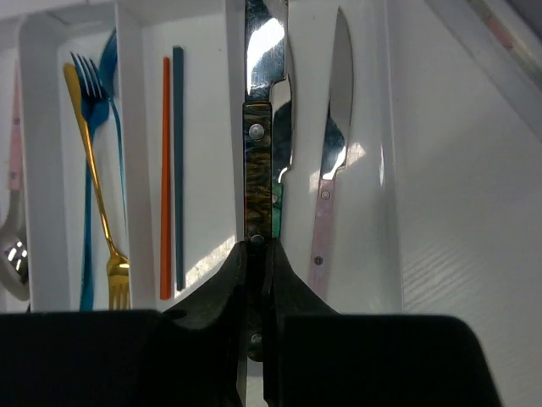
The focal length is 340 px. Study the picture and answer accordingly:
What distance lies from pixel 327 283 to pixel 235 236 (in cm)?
7.6

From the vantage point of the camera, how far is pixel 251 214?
13.1 cm

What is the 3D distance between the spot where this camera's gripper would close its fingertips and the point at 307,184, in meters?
0.10

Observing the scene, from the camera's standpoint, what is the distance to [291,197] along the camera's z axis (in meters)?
0.24

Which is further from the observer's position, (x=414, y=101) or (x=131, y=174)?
(x=131, y=174)

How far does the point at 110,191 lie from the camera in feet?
0.89

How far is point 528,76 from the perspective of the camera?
0.22m

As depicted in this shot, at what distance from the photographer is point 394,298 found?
23.0 cm

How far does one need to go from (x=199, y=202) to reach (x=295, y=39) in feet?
0.46

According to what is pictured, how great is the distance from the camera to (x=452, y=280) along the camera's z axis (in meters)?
0.22

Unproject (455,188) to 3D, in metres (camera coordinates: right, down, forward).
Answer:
(0.122, -0.012, 0.223)

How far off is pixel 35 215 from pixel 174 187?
0.11m

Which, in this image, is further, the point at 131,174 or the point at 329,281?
the point at 131,174

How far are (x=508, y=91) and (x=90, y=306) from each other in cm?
34.8

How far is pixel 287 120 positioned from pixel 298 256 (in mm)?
98

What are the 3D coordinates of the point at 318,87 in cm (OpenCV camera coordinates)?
(3.3, -8.5, 23.9)

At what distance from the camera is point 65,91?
0.909 feet

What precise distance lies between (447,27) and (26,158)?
0.32m

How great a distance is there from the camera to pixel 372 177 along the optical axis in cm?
23.4

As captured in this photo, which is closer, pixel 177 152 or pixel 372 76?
pixel 372 76

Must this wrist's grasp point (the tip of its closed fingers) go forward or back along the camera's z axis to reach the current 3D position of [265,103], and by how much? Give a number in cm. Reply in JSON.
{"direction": "back", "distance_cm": 2.4}

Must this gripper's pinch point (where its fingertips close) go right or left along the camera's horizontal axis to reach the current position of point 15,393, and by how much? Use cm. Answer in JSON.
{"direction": "left", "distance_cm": 1.8}

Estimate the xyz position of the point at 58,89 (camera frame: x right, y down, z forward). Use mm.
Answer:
(-180, -98, 278)

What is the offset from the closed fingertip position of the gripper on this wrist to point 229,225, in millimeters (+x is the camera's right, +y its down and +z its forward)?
(-27, -4, 103)

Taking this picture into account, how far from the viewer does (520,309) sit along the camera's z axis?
215 millimetres
